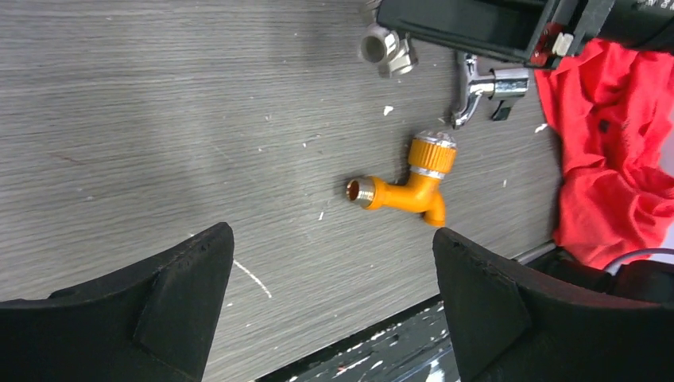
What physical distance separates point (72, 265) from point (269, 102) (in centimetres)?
15.5

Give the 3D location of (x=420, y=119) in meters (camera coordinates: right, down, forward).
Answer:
(0.076, -0.067, 0.312)

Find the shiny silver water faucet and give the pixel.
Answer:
(481, 83)

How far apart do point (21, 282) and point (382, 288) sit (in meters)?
0.255

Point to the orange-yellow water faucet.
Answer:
(418,193)

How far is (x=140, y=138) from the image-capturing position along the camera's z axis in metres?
0.205

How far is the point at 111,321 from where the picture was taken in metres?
0.069

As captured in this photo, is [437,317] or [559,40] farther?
[437,317]

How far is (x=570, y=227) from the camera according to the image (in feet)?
1.426

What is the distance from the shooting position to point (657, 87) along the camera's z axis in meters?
0.444

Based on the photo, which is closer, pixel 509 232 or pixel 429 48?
pixel 429 48

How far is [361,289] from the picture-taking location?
30.5 centimetres

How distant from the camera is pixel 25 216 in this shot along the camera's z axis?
183 millimetres

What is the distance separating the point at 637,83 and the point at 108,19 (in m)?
0.558

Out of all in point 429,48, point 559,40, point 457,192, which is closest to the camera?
point 559,40

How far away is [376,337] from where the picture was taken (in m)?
0.321

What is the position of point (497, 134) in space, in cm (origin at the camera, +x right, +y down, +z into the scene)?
(17.4, -6.4, 37.0)

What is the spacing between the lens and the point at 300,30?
0.803 feet

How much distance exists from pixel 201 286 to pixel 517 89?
30.8 cm
